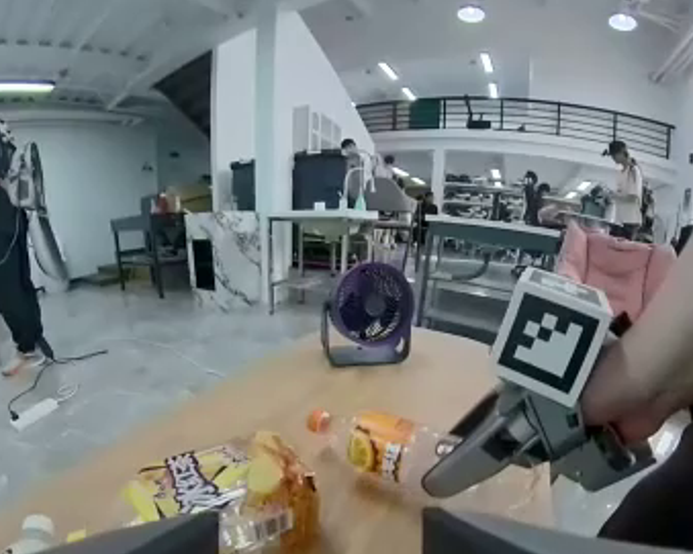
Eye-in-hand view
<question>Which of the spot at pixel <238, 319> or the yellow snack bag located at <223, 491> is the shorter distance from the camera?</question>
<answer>It looks like the yellow snack bag located at <223, 491> is nearer.</answer>
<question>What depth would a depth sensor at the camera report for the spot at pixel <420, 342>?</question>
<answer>0.71 m or so.</answer>
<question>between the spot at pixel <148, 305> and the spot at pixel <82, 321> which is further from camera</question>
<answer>The more distant is the spot at pixel <148, 305>.</answer>
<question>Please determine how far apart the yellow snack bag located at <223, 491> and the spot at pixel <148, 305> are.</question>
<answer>About 2.99 m apart.</answer>
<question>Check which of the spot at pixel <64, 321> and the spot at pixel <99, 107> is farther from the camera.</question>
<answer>Probably the spot at pixel <99, 107>.</answer>
